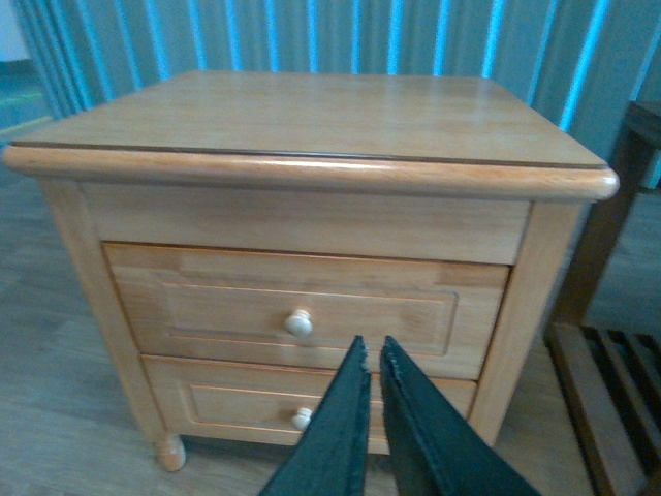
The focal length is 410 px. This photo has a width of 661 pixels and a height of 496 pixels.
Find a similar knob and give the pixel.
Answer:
[302,417]

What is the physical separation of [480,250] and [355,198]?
114mm

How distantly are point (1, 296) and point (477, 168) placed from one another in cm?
112.6

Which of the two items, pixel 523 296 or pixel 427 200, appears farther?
pixel 523 296

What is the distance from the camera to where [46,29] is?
5.085ft

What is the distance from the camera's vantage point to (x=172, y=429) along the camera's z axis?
53.4cm

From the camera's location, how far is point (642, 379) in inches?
27.20

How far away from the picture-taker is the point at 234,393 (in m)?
0.479

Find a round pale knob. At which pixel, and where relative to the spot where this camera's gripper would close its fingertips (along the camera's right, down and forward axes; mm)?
(297,323), offset (-39, 44, 285)

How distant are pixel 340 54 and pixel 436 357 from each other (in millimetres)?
1321

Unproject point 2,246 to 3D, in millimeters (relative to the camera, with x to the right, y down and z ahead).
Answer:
(-937, -19, 1163)

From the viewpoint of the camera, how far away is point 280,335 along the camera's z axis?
418 mm

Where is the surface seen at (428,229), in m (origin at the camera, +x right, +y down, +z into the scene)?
(0.079, -0.019, 0.333)

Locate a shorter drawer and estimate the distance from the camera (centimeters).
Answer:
(258, 406), 49.0 centimeters

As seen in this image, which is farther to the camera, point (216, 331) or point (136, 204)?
point (216, 331)

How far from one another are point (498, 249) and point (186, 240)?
26.6 cm

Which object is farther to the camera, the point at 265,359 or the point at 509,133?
the point at 265,359

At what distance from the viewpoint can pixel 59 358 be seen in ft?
2.623

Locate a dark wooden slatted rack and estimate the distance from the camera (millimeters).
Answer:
(610, 392), 694 millimeters

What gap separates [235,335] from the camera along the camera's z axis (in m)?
0.423

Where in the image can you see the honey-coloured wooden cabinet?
(310, 115)

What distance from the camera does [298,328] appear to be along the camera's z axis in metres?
0.387
